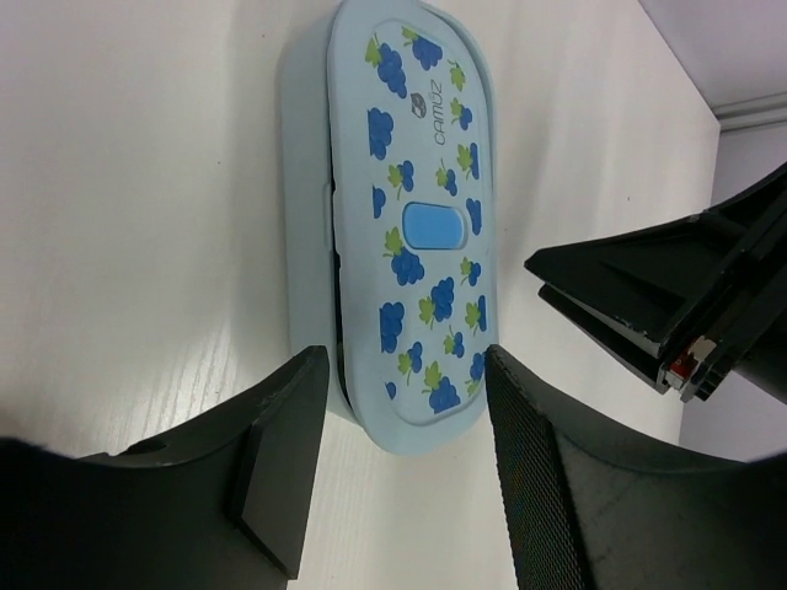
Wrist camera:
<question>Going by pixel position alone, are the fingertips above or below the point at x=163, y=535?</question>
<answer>The fingertips appear above the point at x=163, y=535 in the image.</answer>
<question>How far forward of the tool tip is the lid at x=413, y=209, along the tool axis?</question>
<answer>74mm or so.</answer>
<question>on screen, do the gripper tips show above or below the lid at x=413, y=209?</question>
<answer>In the picture, the gripper tips are below the lid at x=413, y=209.</answer>
